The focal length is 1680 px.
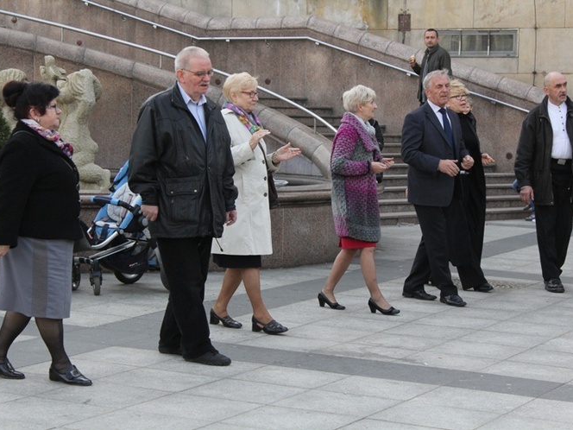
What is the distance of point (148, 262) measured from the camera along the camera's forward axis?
14.5m

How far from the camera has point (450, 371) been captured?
33.1ft

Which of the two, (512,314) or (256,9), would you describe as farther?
(256,9)

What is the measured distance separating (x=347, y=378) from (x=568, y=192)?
581 centimetres

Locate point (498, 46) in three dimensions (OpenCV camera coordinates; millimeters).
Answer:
(3878, -3089, 30722)

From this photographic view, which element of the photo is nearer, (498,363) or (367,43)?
(498,363)

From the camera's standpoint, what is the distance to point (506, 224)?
23.5 meters

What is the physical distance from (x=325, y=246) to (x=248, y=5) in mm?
15389

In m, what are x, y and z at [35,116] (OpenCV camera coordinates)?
(-1.42, -0.55, 9.48)

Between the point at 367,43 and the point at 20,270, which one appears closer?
the point at 20,270

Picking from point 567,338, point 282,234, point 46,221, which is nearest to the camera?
point 46,221

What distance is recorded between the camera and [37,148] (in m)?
9.31

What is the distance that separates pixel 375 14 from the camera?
31294 mm

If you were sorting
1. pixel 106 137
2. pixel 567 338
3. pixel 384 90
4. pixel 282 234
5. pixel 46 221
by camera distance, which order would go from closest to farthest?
pixel 46 221 → pixel 567 338 → pixel 282 234 → pixel 106 137 → pixel 384 90

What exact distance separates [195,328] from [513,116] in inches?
659

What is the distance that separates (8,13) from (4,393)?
17034 millimetres

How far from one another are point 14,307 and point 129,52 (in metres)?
19.1

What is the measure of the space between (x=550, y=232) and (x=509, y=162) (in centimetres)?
1137

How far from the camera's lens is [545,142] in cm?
1491

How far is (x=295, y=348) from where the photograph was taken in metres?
11.0

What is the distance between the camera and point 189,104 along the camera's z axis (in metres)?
10.2

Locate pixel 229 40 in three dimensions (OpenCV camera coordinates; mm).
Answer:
(-990, -3014, 28906)

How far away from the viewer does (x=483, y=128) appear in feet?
87.3
